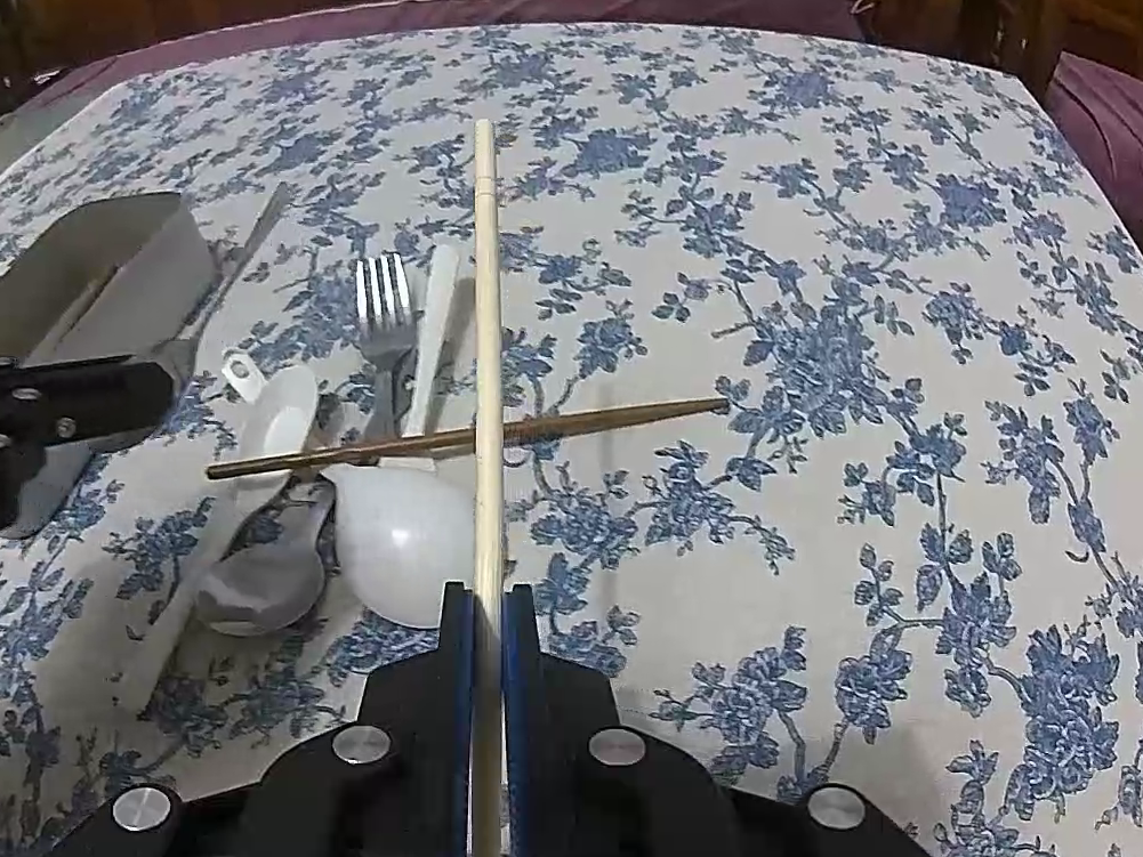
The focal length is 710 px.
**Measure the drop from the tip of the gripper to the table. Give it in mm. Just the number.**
89

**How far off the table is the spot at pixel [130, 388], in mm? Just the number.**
101

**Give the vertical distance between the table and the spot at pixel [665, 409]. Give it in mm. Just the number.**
0

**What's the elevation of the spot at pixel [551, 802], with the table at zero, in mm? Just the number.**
127

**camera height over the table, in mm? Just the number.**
210

